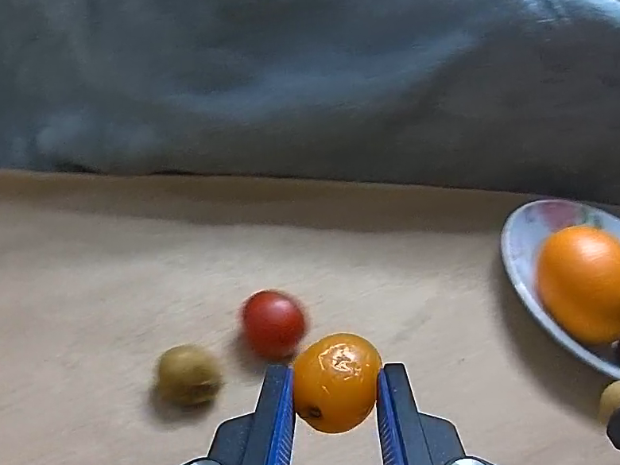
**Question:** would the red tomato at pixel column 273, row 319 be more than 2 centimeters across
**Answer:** yes

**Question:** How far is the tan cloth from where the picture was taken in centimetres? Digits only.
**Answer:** 24.8

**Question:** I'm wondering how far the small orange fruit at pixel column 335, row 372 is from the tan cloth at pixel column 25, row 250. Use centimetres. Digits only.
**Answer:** 22.7

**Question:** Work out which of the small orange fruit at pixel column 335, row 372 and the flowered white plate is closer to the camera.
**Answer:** small orange fruit

